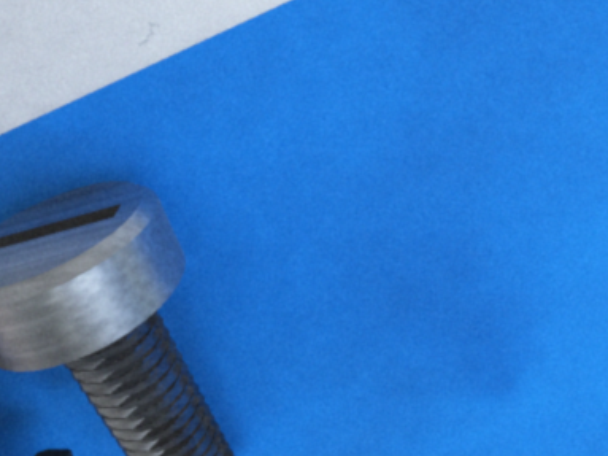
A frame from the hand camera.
the bolt at pixel (126, 378) distance from viewpoint = 10cm.
depth of the spot at (592, 404) = 14cm.
depth at the spot at (372, 119) = 11cm.
nearest pick (the spot at (111, 105), the spot at (545, 336)) = The spot at (111, 105).
